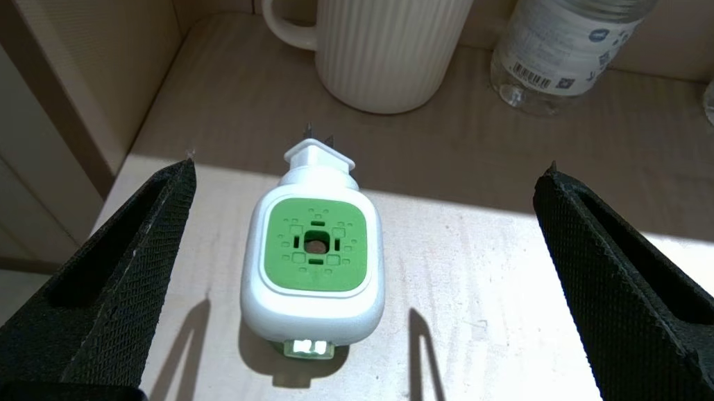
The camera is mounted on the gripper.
Is point (88, 78) farther from the camera than the shelf @ (474, 271), or is it the other way around?

the shelf @ (474, 271)

Is point (694, 73) farther from the camera than the mug @ (395, 28), or is it the other way around?

point (694, 73)

Is point (269, 23) farther from the camera than point (229, 352), or is it the other way around?

point (269, 23)

Determine whether point (139, 165) is located at a distance greater than 20 centimetres from the camera. Return a boolean.

true

Looking at this photo, what's the depth of point (518, 264)? Round it.

about 26 centimetres

How far from the camera would you say point (513, 216) is? Round it.

about 28 centimetres

Distance, point (269, 23) to the shelf @ (474, 271)? Round it.

about 19 centimetres

